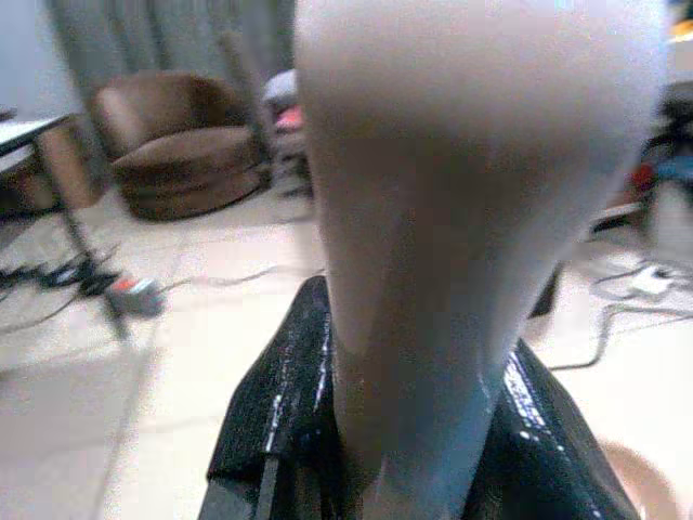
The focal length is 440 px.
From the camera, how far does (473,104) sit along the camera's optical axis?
1.74 inches

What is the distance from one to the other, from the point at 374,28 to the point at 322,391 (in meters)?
0.044

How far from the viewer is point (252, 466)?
0.054 metres

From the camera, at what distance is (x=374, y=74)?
0.148 ft

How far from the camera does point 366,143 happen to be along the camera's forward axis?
0.047 meters

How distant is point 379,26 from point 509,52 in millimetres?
13

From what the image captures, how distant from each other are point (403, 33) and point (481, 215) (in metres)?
0.020

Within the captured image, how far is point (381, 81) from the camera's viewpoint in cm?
4.5

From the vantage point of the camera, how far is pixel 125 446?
952 millimetres

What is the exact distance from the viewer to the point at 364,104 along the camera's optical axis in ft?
0.151

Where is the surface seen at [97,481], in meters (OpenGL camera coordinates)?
(-0.514, -0.450, -0.894)

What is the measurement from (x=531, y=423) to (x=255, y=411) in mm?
36

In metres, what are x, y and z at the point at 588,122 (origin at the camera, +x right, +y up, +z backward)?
(0.025, 0.014, -0.045)

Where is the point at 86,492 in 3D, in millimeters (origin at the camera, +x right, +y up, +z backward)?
(-527, -462, -877)

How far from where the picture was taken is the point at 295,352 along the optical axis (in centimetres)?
6.3

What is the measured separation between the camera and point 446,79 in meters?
0.044
